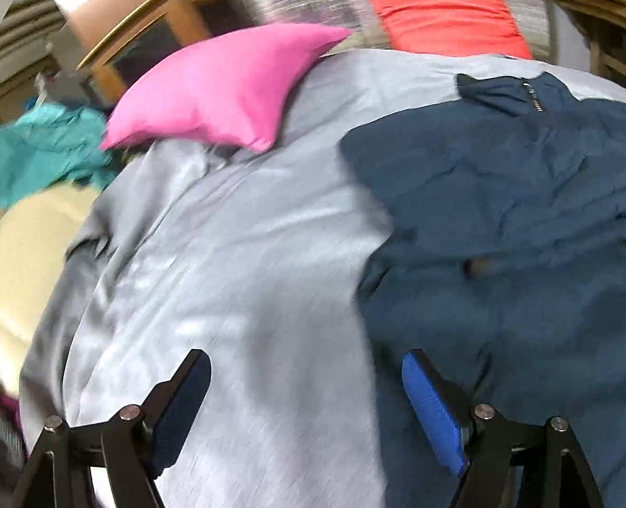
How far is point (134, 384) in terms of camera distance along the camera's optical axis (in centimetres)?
21.2

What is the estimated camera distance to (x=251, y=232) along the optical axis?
0.926 feet

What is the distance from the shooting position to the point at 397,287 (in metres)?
0.17

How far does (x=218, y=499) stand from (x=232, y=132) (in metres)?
0.38

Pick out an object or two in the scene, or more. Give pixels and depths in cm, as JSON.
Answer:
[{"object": "pink pillow", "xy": [219, 89], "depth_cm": 31.8}]

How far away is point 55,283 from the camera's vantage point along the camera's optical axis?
31.9cm

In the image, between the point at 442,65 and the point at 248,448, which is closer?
the point at 248,448

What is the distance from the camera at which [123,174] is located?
1.388 ft

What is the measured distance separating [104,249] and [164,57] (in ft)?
2.02

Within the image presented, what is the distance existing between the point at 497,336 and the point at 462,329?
2.1 cm

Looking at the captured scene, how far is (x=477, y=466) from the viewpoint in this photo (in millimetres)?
47

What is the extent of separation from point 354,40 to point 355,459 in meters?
0.99

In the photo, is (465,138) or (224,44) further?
(224,44)

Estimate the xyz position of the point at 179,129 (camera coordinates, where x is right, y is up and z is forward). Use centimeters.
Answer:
(-18.8, 18.2, 35.8)

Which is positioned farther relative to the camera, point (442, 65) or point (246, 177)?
point (442, 65)

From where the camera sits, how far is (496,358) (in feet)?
0.40

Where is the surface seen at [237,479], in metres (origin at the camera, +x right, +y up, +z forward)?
(-0.046, -0.138, 0.135)

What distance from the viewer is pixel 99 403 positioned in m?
0.21
